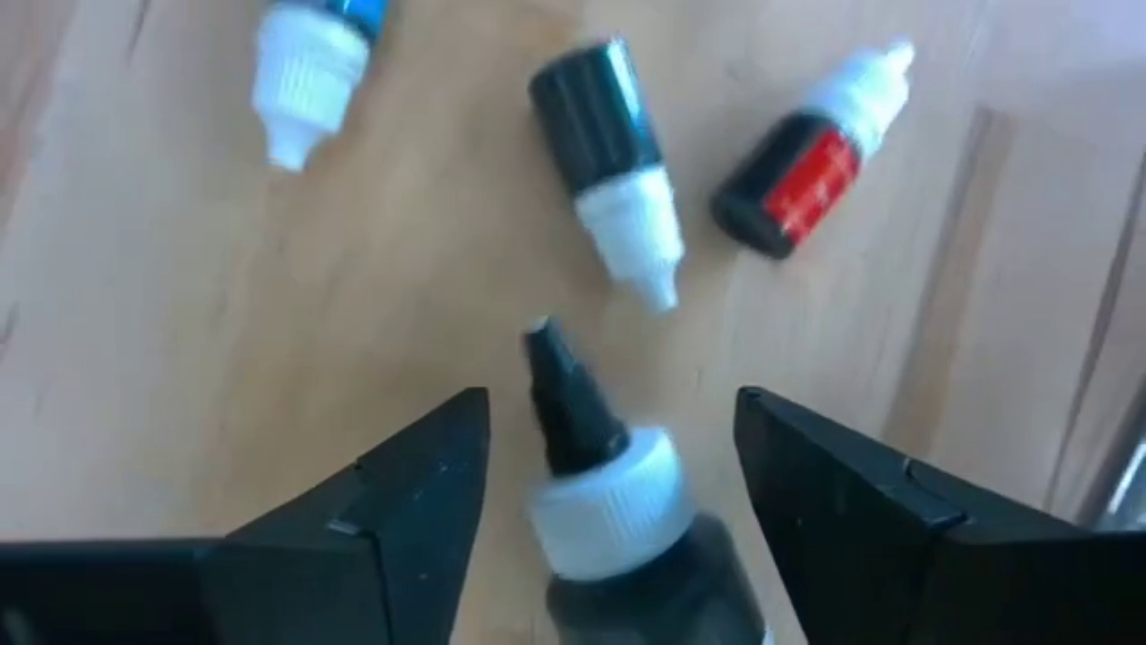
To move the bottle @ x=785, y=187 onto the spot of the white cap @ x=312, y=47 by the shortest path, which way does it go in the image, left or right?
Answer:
left
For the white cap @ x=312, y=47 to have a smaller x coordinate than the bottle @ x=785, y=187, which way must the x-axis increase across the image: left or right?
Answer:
right
